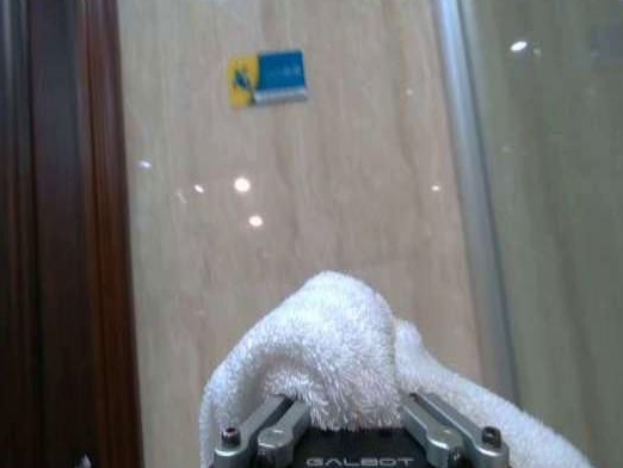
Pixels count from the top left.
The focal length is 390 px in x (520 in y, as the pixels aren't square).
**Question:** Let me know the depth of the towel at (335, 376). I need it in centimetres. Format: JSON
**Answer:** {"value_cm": 15.0}

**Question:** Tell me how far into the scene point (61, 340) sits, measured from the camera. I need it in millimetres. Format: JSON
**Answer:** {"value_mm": 637}

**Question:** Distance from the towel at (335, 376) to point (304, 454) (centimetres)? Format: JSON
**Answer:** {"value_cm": 2.6}

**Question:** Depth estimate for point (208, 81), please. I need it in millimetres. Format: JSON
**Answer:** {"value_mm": 608}

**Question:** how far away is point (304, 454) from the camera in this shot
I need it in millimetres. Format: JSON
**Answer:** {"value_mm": 132}

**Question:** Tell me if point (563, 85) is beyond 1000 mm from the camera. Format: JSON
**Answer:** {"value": false}

